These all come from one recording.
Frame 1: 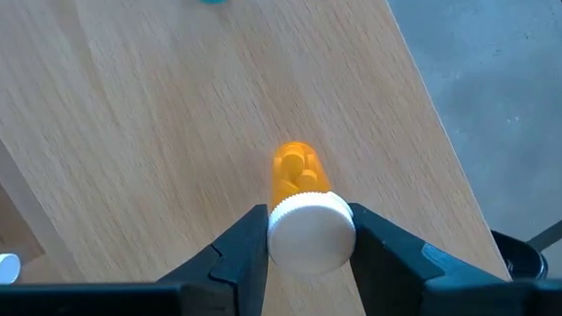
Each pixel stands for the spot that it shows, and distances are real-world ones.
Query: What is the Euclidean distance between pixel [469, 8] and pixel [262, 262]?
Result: Looks like 55.7 inches.
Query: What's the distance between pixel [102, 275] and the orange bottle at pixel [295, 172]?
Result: About 4.2 inches apart.
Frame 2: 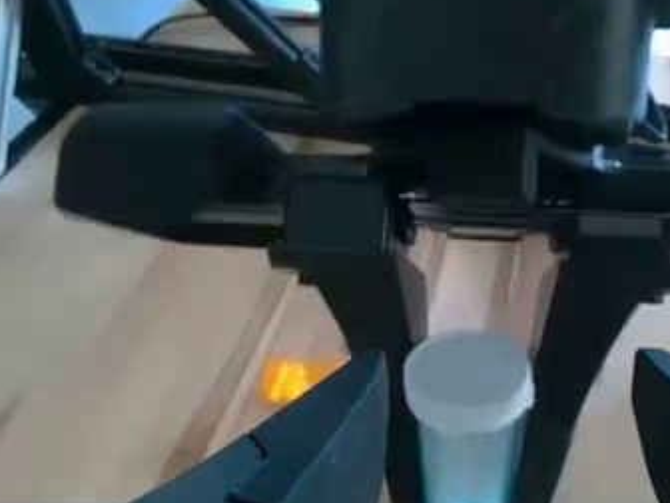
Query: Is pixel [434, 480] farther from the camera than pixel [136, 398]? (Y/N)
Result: N.
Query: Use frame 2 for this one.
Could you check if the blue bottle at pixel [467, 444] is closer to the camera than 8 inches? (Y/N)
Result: Y.
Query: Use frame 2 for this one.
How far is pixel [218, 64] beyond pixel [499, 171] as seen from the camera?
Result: Around 15.9 inches deeper.
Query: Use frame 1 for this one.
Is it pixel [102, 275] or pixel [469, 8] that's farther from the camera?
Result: Pixel [469, 8] is the more distant one.
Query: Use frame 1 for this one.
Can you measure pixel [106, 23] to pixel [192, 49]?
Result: About 1.6 inches, straight-line.
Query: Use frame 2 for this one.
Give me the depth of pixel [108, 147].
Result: Maybe 5.6 inches.
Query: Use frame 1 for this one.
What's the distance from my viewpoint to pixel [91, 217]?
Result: It's 5.8 inches away.
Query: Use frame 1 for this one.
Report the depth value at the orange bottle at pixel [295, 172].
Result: That's 5.2 inches.
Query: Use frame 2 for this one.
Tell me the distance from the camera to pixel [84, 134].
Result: Roughly 5.7 inches.
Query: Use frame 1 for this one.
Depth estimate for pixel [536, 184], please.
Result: Its depth is about 47.7 inches.
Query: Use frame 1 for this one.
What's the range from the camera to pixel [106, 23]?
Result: Approximately 5.7 inches.
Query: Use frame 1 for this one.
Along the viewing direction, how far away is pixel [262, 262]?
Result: Around 3.4 inches.
